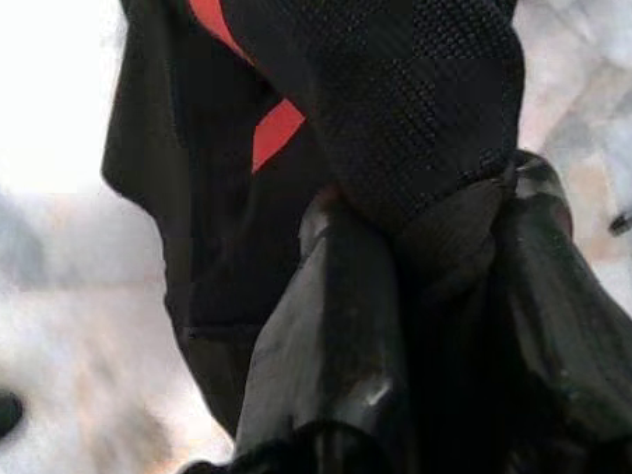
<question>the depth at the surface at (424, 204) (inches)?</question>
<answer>About 2.6 inches from the camera.</answer>
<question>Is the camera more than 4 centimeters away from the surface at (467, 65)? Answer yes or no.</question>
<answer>Yes</answer>
